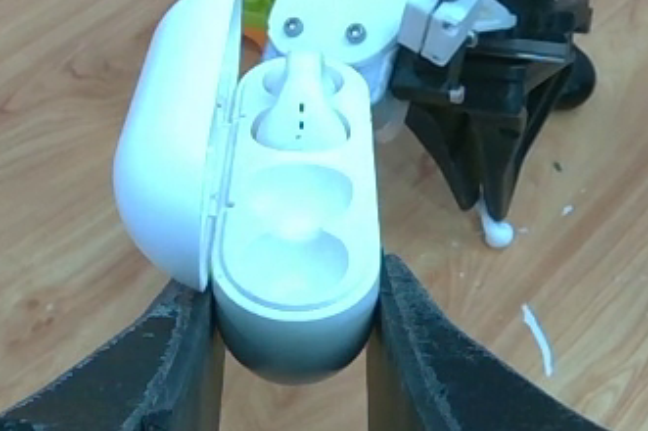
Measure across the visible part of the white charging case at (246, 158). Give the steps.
Physical span ≈ 4.9 cm
Edge pixels: (149, 50), (375, 303)
Span in pixels = sqrt((375 - 149)^2 + (303 - 50)^2) = 339 px
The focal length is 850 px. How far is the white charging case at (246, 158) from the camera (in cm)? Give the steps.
Depth = focal length * physical span / span in pixels = 850 * 4.9 / 339 = 12.3 cm
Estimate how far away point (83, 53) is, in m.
0.445
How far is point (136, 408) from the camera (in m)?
0.081
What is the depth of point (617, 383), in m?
0.361
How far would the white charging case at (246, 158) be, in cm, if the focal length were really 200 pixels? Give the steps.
Depth = focal length * physical span / span in pixels = 200 * 4.9 / 339 = 2.9 cm
